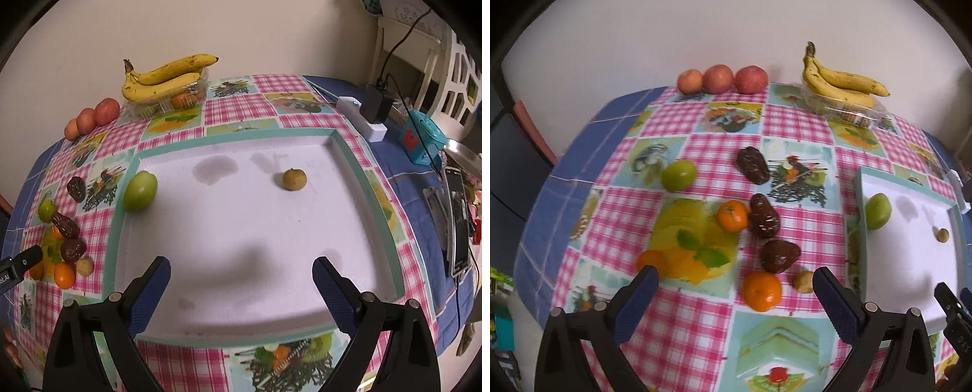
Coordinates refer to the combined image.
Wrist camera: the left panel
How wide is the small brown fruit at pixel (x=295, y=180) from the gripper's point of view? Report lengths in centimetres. 2.8cm
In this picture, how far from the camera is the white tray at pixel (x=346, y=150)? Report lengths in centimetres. 20.4cm
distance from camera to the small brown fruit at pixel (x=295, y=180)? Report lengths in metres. 0.189m
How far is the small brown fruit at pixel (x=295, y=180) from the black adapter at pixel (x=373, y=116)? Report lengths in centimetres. 21.2cm
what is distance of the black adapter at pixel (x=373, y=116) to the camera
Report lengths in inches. 8.8in
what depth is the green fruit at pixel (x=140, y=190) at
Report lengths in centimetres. 18.5cm
